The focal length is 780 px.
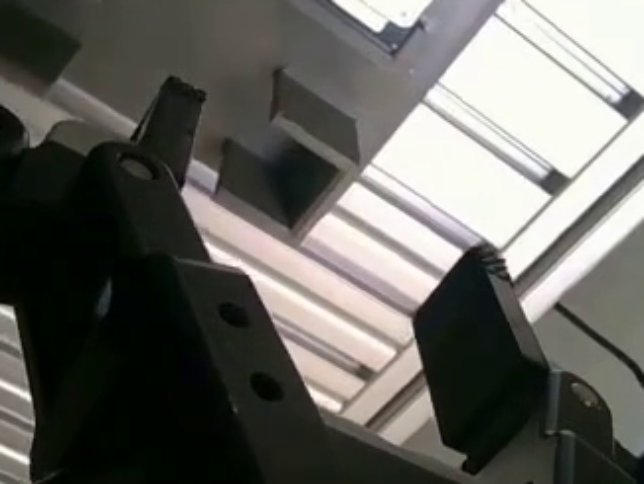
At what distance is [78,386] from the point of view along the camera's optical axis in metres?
0.09

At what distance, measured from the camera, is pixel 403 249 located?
1.049ft

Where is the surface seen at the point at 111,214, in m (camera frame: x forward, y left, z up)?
(0.097, 0.026, 0.003)

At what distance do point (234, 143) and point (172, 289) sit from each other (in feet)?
0.67

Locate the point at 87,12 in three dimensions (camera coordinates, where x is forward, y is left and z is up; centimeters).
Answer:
(25.7, 7.8, 7.7)

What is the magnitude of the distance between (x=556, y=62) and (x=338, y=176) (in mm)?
94

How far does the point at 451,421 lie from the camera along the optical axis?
0.13 m

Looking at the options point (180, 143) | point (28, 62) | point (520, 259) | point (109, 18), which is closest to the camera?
point (180, 143)

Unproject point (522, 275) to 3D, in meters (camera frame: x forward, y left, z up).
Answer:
(0.330, -0.084, -0.014)

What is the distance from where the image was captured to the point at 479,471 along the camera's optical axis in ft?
0.41

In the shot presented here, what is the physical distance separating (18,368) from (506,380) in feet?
0.92

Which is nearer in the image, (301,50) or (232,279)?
(232,279)

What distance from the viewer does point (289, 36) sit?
0.862ft

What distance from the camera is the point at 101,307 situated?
96 millimetres

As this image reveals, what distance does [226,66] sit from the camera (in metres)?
0.27

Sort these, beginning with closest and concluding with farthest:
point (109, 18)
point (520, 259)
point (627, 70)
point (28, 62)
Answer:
point (28, 62)
point (109, 18)
point (627, 70)
point (520, 259)

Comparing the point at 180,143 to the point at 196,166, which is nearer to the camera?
the point at 180,143

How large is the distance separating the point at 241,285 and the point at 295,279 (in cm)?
23.5

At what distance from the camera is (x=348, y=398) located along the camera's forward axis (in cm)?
36.3

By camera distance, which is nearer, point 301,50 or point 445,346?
point 445,346

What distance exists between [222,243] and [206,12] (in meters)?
0.10

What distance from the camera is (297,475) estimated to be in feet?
0.23

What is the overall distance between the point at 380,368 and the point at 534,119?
0.431ft
